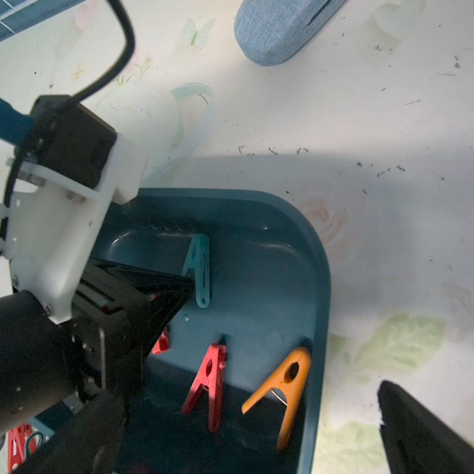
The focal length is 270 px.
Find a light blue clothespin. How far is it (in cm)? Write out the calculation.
Pixel: (199, 271)
Endpoints: (195, 234), (195, 298)
Size in pixels = 298 - 234 = 64 px
Real size ≈ 5.1 cm
Depth = focal length × real size / size in pixels = 270 × 5.1 / 64 = 21.5 cm
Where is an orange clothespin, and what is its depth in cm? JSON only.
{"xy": [286, 377], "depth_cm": 17.7}
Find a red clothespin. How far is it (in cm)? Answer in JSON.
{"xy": [209, 382], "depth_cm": 19.7}
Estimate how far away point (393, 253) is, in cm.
17.6
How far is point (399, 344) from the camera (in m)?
0.166
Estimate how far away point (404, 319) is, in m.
0.167
